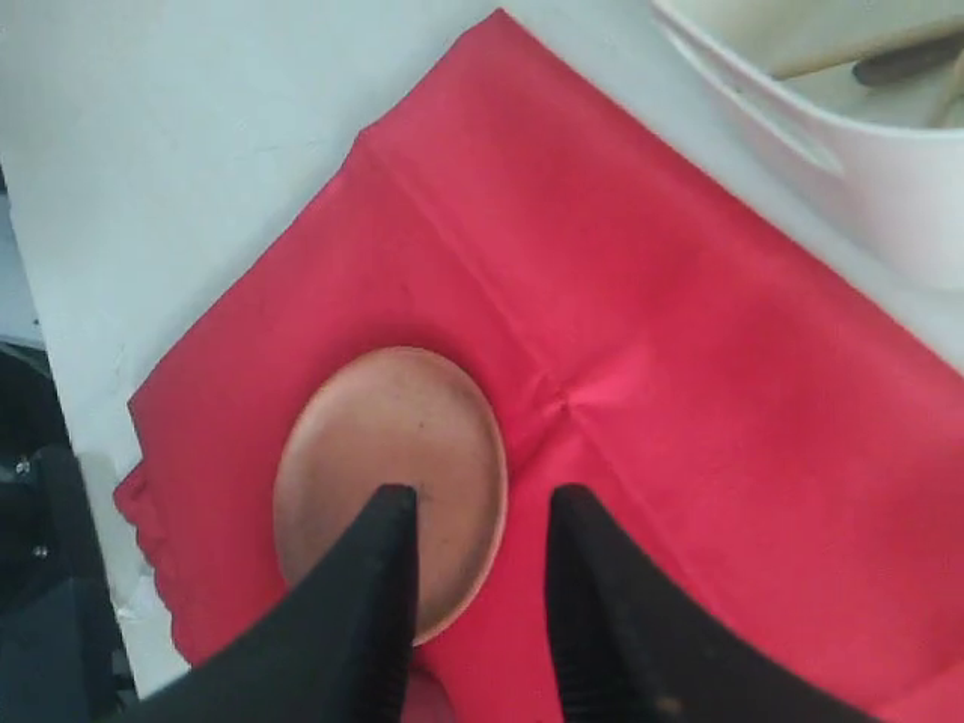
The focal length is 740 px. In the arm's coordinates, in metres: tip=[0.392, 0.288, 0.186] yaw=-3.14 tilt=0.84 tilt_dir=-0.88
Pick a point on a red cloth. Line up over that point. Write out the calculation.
Red cloth: pixel (680, 378)
Where the gripper would land: (780, 537)
Gap right in the picture ≈ -0.036 m
Gap up in the picture ≈ 0.065 m
Picture right, in the arm's axes = (cos(yaw), sin(yaw)) = (cos(-3.14), sin(-3.14)) = (-1.000, -0.002)
Picture up, in the arm's axes = (-sin(yaw), cos(yaw)) = (0.002, -1.000)
Move = gap right * picture right + gap up * picture up = -0.036 * (-1.000, -0.002) + 0.065 * (0.002, -1.000) = (0.036, -0.065) m
New position = tip + move = (0.392, 0.288) + (0.036, -0.065) = (0.428, 0.223) m
Distance to move = sqrt(0.036^2 + (-0.065)^2) = 0.074 m
Lined up before moving (within 0.02 m)? 0.074 >= 0.02, so no
